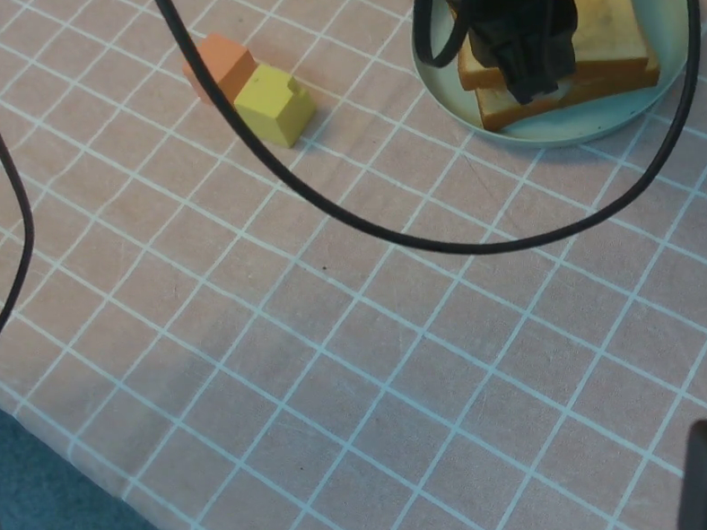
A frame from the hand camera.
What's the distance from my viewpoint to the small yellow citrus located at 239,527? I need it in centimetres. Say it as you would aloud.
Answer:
No small yellow citrus visible
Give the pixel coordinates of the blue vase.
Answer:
Not visible
Point to a plate.
Answer:
622,117
What's the z-distance of pixel 3,169 from the camera? I need it in centimetres. Say it as you would aloud.
Answer:
Sixty-one centimetres
